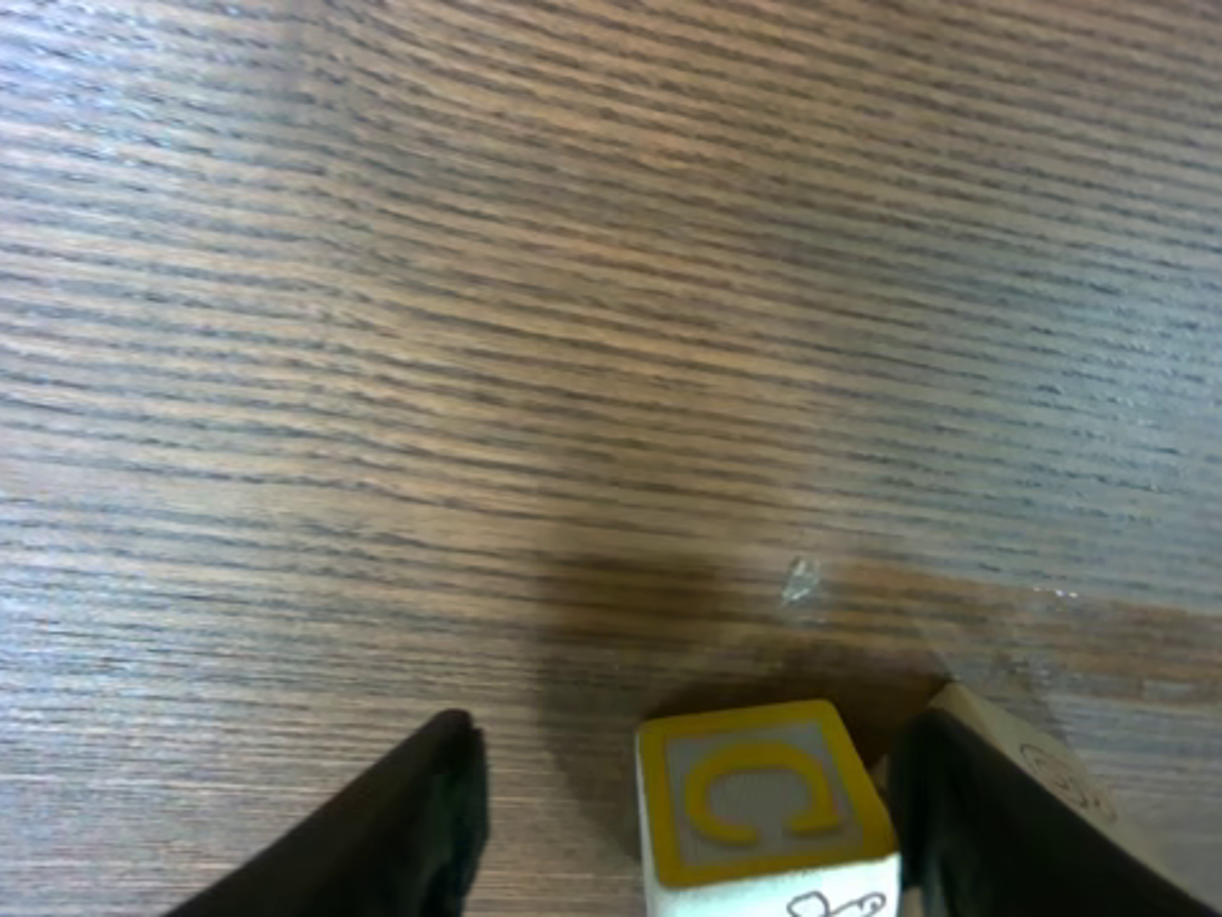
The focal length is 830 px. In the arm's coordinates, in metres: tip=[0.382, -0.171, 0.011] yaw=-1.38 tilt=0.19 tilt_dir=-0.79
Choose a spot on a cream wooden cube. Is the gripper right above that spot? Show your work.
Cream wooden cube: pixel (770, 844)
Going straight down, the gripper lands at: (672, 647)
Gap right in the image ~ 0.008 m
Gap up in the image ~ -0.011 m
Image right, in the arm's axes = (cos(yaw), sin(yaw)) = (cos(-1.38), sin(-1.38)) = (0.190, -0.982)
Image up, in the arm's axes = (-sin(yaw), cos(yaw)) = (0.982, 0.190)
Move = gap right * image right + gap up * image up = 0.008 * (0.190, -0.982) + (-0.011) * (0.982, 0.190) = (-0.009, -0.010) m
Goal = tip + move = (0.382, -0.171) + (-0.009, -0.010) = (0.373, -0.181) m
Length of the move = sqrt((-0.009)**2 + (-0.010)**2) = 0.013 m
Lined up (within 0.02 m)? 0.013 < 0.02, so yes
